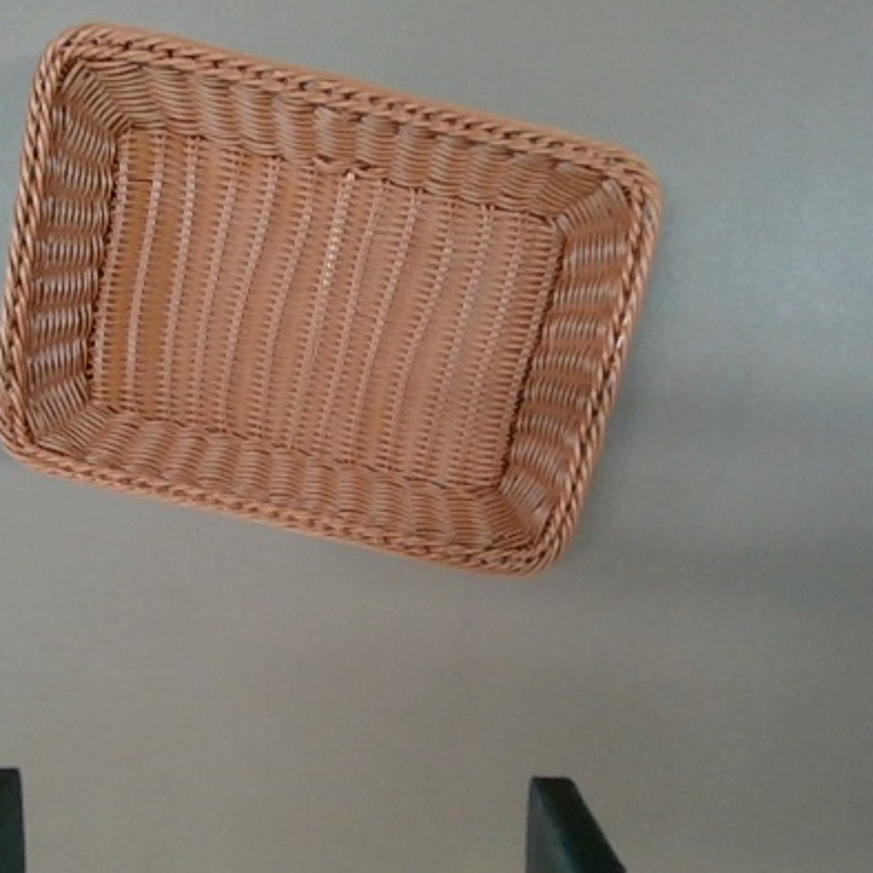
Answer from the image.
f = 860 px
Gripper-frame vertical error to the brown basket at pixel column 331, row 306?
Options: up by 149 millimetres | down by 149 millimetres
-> up by 149 millimetres
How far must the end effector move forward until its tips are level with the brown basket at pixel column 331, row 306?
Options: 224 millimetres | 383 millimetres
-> 383 millimetres
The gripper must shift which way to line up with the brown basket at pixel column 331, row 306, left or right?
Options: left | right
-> right
